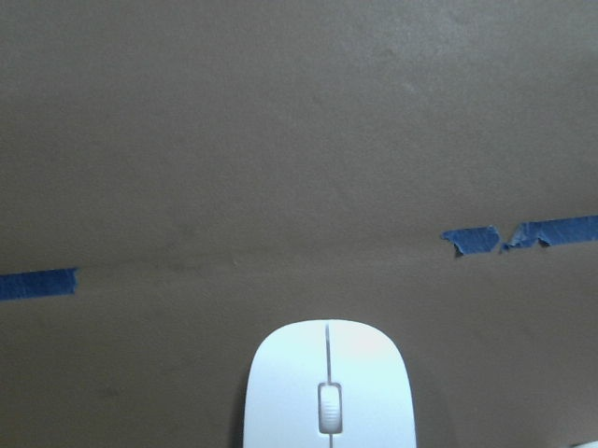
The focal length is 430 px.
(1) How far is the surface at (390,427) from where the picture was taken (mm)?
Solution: 148 mm.
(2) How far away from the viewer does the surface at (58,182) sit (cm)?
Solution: 17.0 cm.
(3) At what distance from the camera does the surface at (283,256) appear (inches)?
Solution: 6.6 in.
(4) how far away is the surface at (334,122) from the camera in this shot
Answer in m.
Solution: 0.173 m.
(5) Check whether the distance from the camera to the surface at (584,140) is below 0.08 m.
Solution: No.
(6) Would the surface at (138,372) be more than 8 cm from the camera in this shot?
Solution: Yes.
